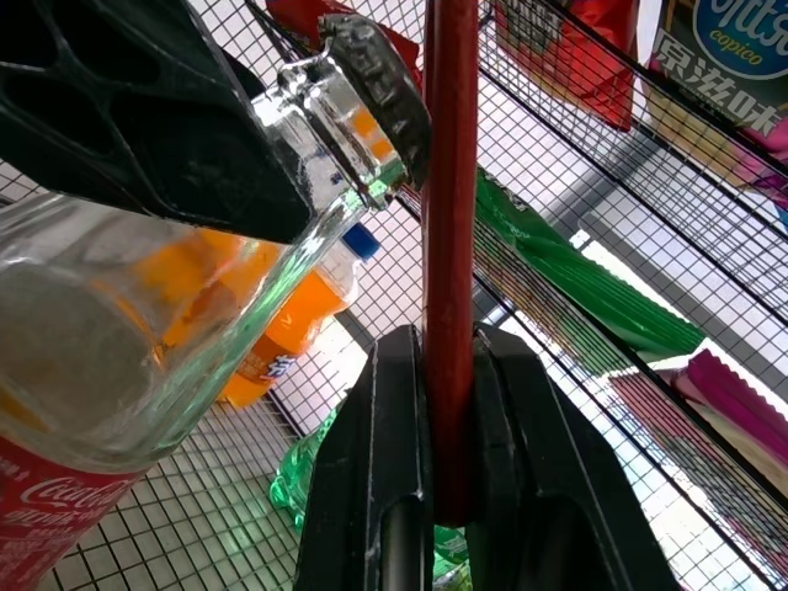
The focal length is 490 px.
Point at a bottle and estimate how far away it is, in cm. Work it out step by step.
Position in the image: (326, 292)
Opposite edges: (231, 403), (374, 237)
Size in the image = √((374 - 231)² + (403 - 237)²) = 219 px
Physical size ≈ 15.9 cm
Distance from the camera = focal length · physical size / size in the image = 490 · 15.9 / 219 = 35.6 cm
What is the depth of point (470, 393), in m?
0.071
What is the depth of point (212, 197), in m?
0.063
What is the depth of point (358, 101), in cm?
7.7
